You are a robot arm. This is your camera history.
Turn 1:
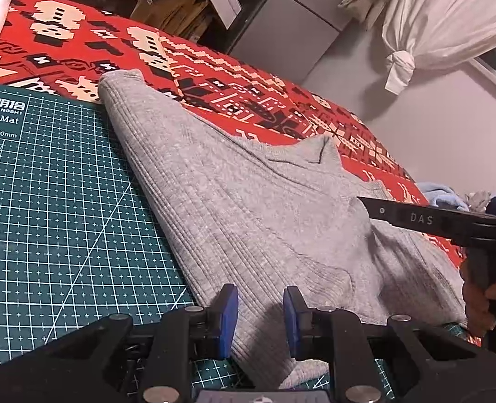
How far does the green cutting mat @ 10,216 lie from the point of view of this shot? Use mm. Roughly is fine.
136 mm or so.
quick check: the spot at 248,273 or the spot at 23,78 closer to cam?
Pretty sure it's the spot at 248,273.
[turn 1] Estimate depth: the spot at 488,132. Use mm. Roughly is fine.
Its depth is about 1167 mm.
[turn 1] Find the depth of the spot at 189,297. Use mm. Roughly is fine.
I'd say 168 mm.
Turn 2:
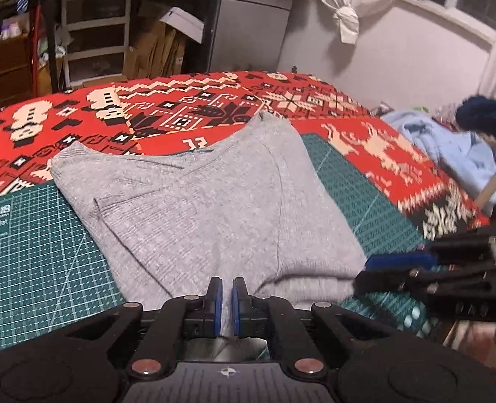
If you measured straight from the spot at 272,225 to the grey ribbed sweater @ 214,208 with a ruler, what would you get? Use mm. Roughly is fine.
About 47 mm, straight-line.
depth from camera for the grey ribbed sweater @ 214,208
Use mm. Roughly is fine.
The grey ribbed sweater @ 214,208 sits about 217 mm away.
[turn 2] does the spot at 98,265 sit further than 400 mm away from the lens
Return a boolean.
False
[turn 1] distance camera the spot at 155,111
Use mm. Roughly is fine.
It's about 218 mm away.
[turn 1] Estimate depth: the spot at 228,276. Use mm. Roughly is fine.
Estimated at 170 mm.
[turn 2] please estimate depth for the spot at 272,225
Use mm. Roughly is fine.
Its depth is about 212 mm.
